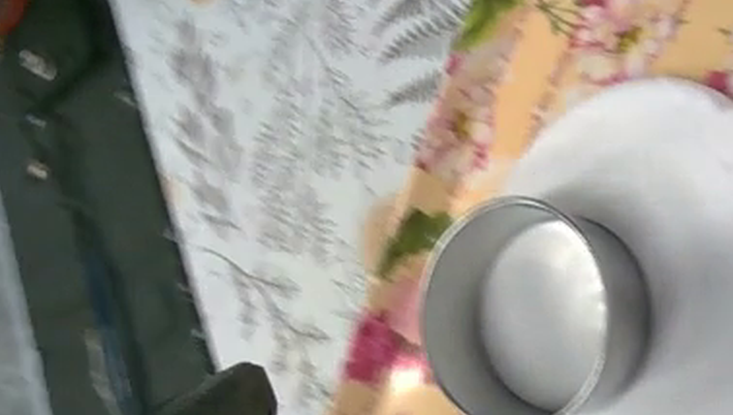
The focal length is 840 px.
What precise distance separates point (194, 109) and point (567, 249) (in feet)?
0.687

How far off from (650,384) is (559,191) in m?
0.072

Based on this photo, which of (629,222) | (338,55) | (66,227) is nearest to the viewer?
(629,222)

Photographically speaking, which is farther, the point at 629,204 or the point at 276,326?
the point at 276,326

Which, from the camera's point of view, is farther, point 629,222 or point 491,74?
point 491,74

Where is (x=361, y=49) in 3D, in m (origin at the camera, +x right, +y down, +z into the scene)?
(0.000, -0.064, 0.352)

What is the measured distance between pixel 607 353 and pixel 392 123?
142 mm

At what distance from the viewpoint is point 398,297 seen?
12.54 inches

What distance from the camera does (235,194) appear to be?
1.282ft

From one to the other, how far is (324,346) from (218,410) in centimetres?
22.6

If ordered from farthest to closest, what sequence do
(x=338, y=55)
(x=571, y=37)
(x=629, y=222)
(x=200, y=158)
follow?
(x=200, y=158)
(x=338, y=55)
(x=571, y=37)
(x=629, y=222)

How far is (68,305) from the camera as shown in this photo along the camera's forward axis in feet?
1.493

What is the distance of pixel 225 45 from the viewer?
403 millimetres

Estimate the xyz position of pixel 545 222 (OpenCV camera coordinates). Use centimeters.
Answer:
(6.1, 0.5, 27.9)

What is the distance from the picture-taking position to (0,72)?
0.514 m

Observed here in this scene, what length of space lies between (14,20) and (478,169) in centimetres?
31.4

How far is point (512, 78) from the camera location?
0.301 metres

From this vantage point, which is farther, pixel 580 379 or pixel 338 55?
pixel 338 55

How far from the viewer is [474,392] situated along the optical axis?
269 millimetres

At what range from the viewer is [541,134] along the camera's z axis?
0.956 feet

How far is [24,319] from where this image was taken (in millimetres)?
480

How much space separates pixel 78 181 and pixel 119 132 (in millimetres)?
38

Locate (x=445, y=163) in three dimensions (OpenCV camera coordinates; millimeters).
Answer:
(30, -16, 311)
